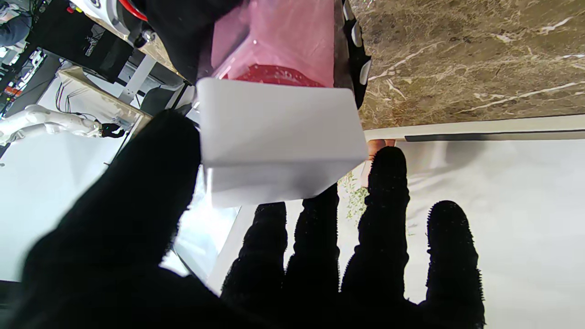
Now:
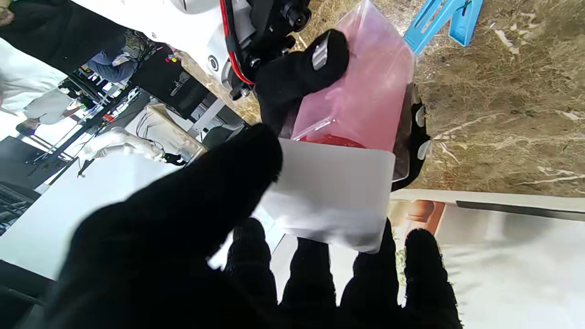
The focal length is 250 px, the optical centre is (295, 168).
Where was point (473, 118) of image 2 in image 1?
[416, 49]
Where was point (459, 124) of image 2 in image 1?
[402, 58]
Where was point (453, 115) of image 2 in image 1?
[397, 48]
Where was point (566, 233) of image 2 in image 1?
[497, 152]
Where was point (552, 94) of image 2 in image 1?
[487, 16]
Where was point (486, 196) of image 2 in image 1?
[431, 128]
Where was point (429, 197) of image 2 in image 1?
[381, 135]
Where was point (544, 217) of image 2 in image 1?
[479, 140]
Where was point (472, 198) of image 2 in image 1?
[418, 132]
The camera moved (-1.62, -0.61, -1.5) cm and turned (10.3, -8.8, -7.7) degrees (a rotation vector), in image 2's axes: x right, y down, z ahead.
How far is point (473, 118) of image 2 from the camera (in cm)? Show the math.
Same point in image 1: (416, 49)
Lens distortion: small
Corrected for the turn = (416, 49) rotated by (-10.3, 8.8, 7.7) degrees = (471, 112)
Shift in y = 112 − 118 = -6 px, too small to triangulate
Depth ≈ 39.8 cm
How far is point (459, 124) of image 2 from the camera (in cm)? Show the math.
Same point in image 1: (402, 58)
Lens distortion: small
Corrected for the turn = (402, 58) rotated by (-10.3, 8.8, 7.7) degrees = (455, 119)
Shift in y = 119 − 124 = -5 px, too small to triangulate
Depth ≈ 42.2 cm
